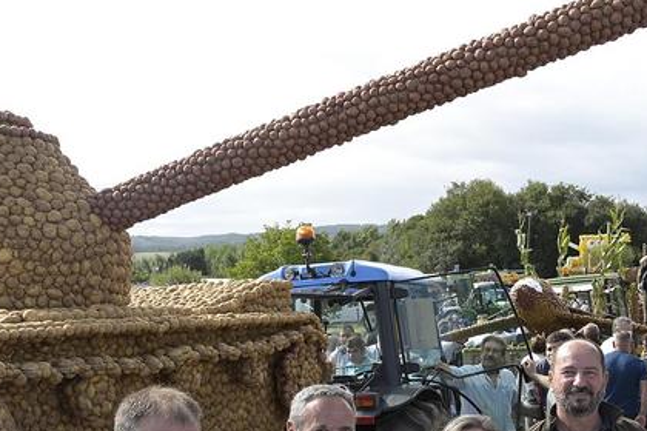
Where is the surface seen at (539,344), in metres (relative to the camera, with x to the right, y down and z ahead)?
(2.36, 1.40, 10.74)

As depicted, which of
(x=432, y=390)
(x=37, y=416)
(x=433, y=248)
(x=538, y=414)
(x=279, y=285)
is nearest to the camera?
(x=37, y=416)

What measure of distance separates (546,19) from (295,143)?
115 cm

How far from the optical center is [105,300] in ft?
13.6

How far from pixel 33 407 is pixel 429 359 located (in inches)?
143

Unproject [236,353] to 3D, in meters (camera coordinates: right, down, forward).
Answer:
(-0.36, 0.58, 4.16)

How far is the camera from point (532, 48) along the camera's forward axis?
4.07m

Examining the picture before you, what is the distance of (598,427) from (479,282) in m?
4.26

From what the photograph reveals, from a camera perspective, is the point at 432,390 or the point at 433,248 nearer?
the point at 432,390

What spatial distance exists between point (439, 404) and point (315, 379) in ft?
5.98

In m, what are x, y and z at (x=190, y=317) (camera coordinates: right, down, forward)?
(-0.53, 0.41, 3.95)

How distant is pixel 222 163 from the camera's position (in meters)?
4.33

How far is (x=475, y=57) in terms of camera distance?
4120 mm

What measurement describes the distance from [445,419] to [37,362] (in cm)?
350

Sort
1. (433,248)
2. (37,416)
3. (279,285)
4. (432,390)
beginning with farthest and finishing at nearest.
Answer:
(433,248) → (432,390) → (279,285) → (37,416)

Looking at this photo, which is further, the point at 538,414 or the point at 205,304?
the point at 538,414

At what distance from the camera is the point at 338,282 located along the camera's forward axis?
685cm

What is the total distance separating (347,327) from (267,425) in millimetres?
2207

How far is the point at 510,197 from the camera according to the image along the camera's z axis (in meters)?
55.0

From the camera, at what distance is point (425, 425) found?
6.00m

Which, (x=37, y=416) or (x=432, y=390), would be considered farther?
(x=432, y=390)

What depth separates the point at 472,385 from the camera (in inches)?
269

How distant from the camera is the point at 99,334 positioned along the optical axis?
3585mm
